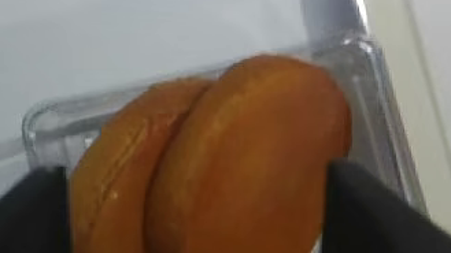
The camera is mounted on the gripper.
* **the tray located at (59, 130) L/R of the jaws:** left
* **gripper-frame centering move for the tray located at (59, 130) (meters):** left by 0.055, then down by 0.054
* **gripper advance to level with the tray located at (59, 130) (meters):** 0.157
